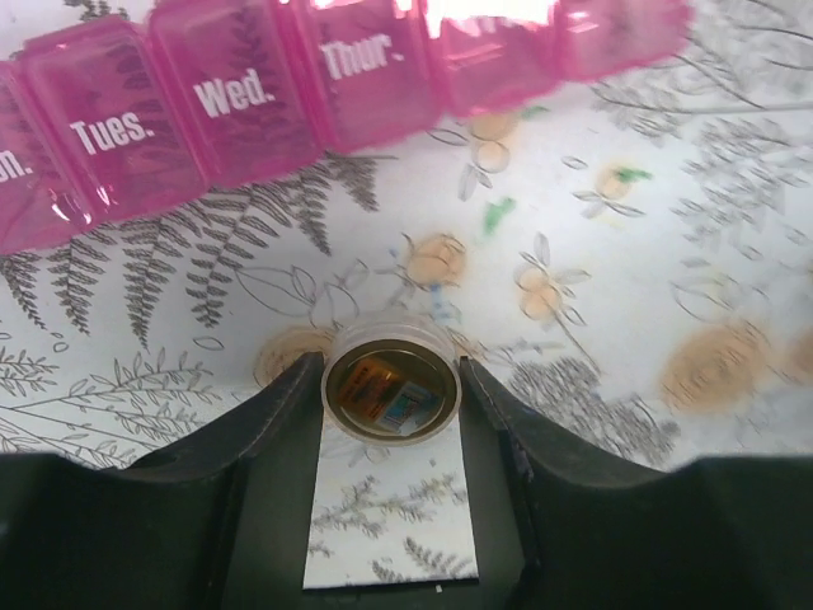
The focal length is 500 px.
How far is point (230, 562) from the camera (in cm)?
6.4
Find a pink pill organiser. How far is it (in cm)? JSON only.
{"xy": [221, 57], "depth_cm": 10.4}
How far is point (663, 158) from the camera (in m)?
0.145
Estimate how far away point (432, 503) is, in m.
0.203
